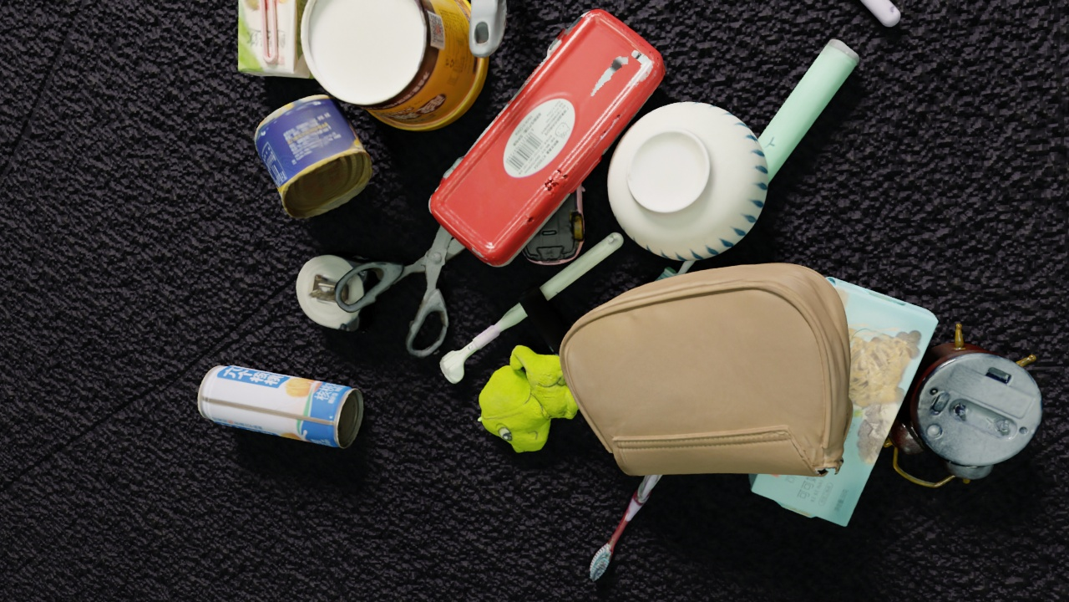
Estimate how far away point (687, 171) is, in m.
0.519
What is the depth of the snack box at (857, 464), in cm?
57.7
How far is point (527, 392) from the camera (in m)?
0.617
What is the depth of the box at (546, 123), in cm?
57.3
